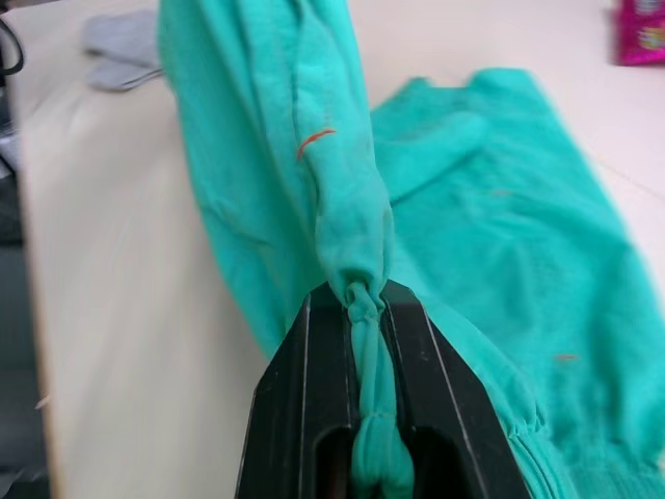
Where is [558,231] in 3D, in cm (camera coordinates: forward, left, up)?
(25.1, -13.9, 1.0)

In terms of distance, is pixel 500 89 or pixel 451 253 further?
pixel 500 89

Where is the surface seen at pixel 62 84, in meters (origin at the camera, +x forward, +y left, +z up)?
(0.445, 0.298, 0.180)

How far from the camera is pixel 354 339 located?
6.8cm

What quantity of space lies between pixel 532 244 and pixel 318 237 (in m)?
0.203

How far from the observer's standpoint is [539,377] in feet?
0.631

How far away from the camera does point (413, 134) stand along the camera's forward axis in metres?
0.303

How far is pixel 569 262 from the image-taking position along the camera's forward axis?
0.774ft

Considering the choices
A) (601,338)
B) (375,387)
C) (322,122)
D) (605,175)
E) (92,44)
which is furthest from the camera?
(92,44)

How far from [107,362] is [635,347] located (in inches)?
11.05

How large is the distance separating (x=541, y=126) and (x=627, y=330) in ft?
0.593

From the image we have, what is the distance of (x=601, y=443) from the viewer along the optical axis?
17.3 centimetres

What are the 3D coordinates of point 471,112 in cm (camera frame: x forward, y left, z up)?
(32.6, -11.0, 10.8)

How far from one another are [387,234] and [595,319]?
0.181m

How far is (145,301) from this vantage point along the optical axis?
26.1 cm

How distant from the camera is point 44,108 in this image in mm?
419

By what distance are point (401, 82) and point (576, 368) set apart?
0.974ft

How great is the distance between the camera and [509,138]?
310 mm

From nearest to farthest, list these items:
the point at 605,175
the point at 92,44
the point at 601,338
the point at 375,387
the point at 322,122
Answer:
the point at 375,387 < the point at 322,122 < the point at 601,338 < the point at 605,175 < the point at 92,44

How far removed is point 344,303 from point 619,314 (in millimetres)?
199

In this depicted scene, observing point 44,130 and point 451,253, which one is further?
point 44,130

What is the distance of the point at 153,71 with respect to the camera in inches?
17.27

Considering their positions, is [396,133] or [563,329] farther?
[396,133]
